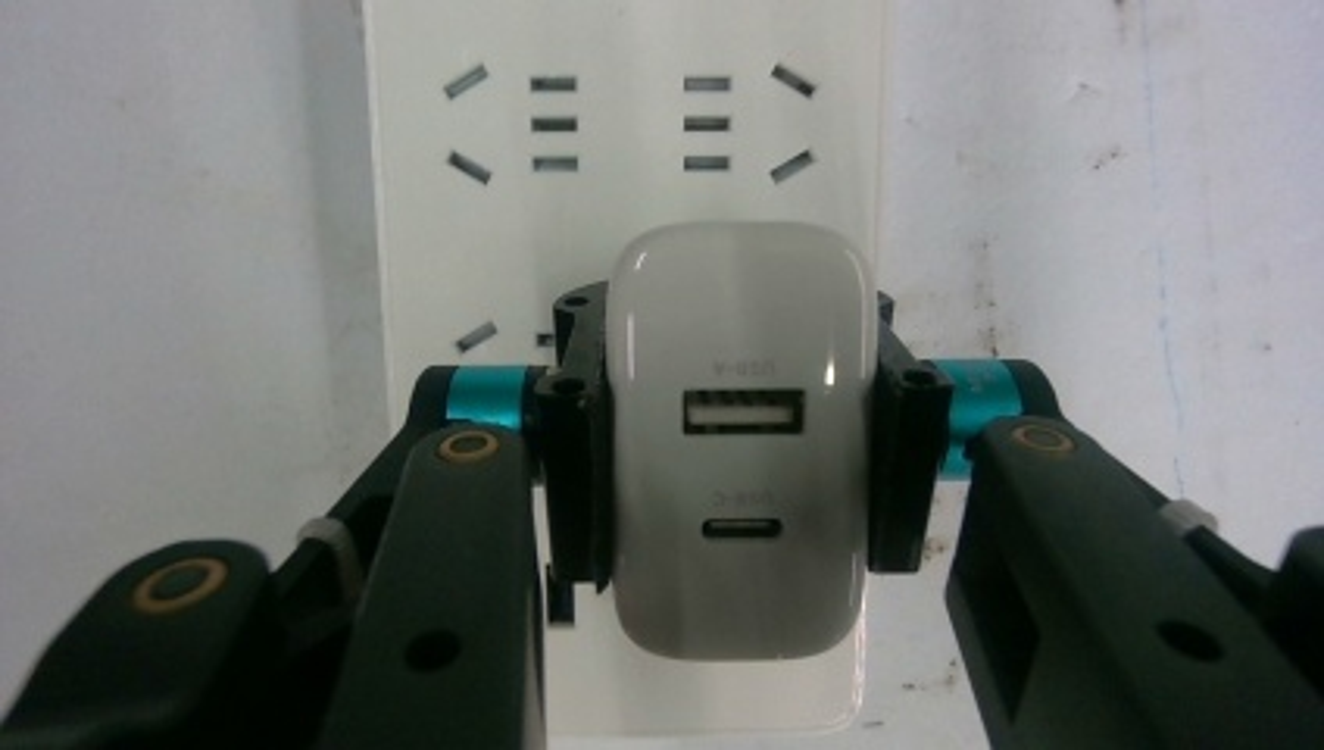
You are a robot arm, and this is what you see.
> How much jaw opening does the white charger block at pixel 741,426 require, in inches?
about 1.3 inches
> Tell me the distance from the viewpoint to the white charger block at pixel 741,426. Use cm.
about 8.5 centimeters
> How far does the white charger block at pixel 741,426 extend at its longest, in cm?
about 5.8 centimeters
